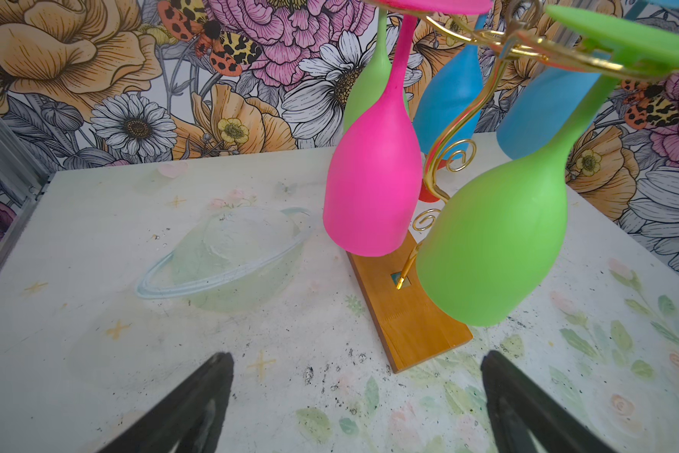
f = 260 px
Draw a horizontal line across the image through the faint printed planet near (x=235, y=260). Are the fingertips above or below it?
Below.
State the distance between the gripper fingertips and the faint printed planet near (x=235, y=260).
Around 0.367 meters.
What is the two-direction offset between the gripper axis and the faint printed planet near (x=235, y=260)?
Left 0.188 meters and down 0.146 meters.
